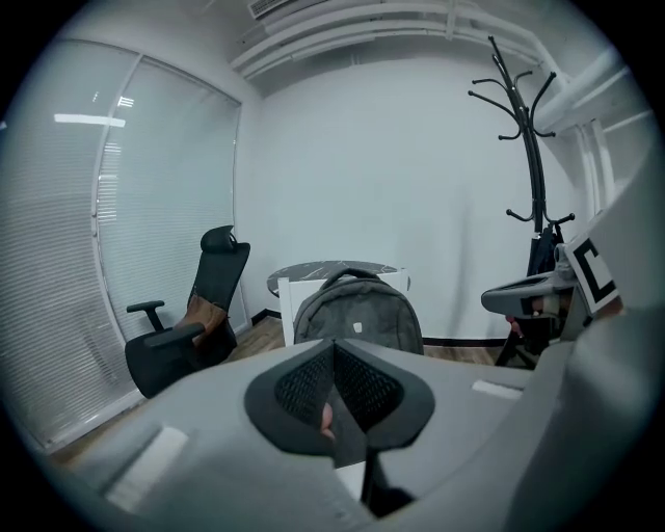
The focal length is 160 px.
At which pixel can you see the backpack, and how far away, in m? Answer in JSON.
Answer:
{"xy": [358, 313], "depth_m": 0.343}

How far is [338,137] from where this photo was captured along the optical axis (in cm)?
113.5

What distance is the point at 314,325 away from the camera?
0.294 metres

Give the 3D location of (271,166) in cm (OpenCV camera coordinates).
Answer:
(-61.8, -99.6, 139.6)

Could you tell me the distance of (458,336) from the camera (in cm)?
108.8

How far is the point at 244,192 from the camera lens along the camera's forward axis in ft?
4.567

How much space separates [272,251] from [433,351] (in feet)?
5.908

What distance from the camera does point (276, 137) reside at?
131.9 cm

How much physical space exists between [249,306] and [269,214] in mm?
1001

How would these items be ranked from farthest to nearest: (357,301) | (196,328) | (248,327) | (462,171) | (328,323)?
1. (248,327)
2. (462,171)
3. (196,328)
4. (357,301)
5. (328,323)

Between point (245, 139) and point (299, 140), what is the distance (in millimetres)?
610

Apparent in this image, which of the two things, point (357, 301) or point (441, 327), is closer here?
point (357, 301)

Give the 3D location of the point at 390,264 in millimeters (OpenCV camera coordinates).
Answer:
(460, 4, 1200)

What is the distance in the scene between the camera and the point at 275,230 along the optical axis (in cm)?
150.7

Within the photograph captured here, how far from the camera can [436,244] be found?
3.446ft

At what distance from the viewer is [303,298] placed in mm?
365

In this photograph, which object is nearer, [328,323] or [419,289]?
[328,323]

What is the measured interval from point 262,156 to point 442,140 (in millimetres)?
1698

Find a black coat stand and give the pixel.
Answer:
(531, 156)
